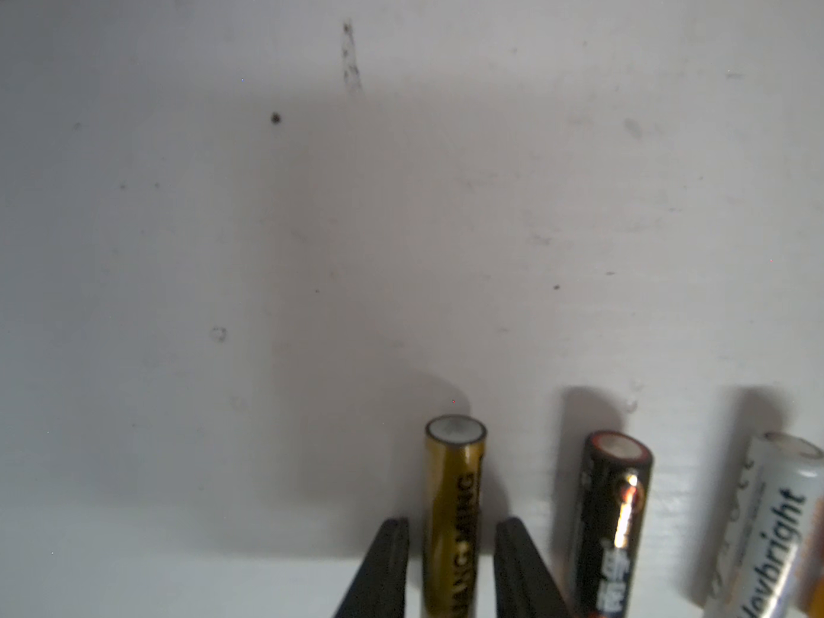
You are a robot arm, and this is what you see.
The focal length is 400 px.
Query: How far is the gold battery at (455,483) from the end effector fingertips?
(A) 0.02 m
(B) 0.04 m
Result: (A)
